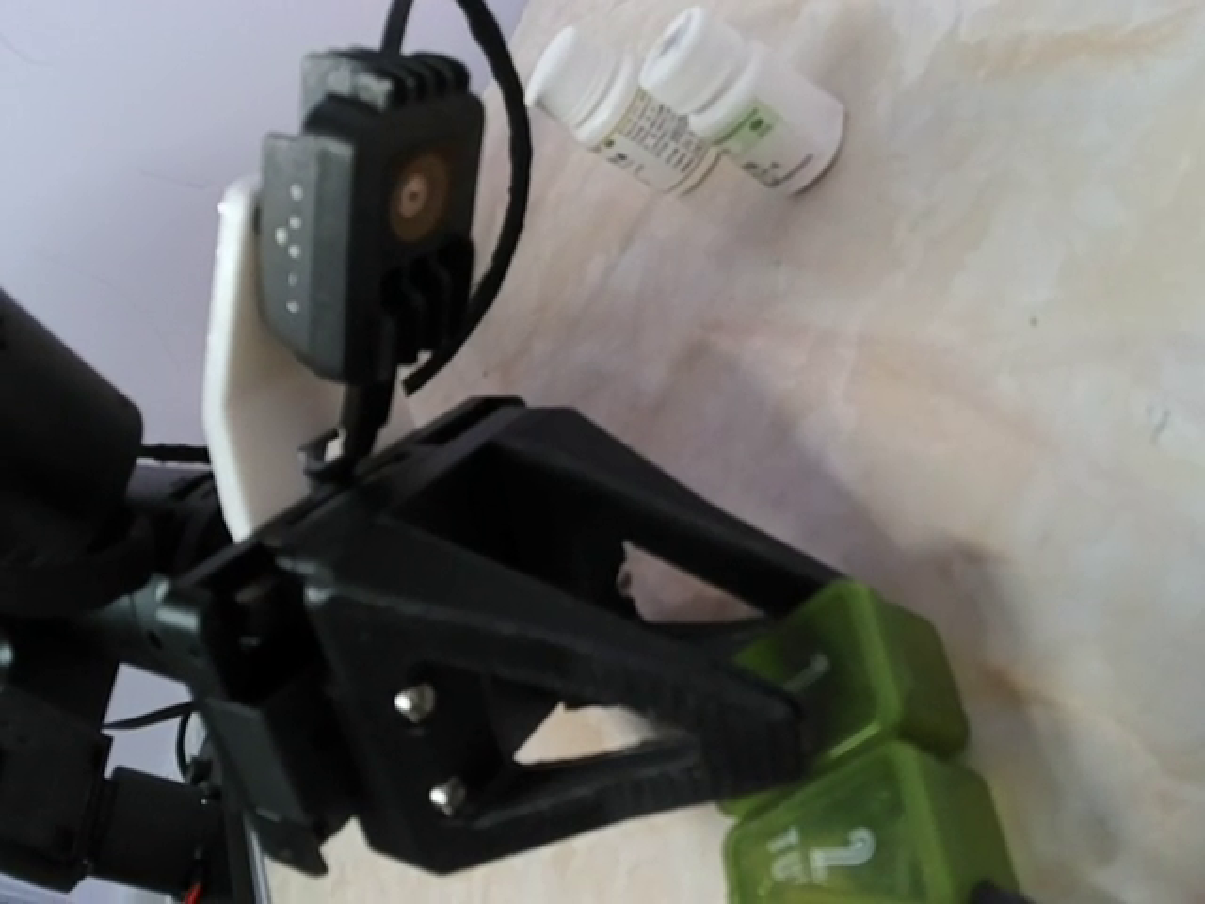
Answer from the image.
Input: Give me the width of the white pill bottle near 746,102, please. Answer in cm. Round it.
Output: The white pill bottle near 746,102: about 3 centimetres.
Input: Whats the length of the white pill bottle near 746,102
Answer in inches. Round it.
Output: around 2 inches
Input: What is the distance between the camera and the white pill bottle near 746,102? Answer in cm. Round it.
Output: I'd say 23 centimetres.
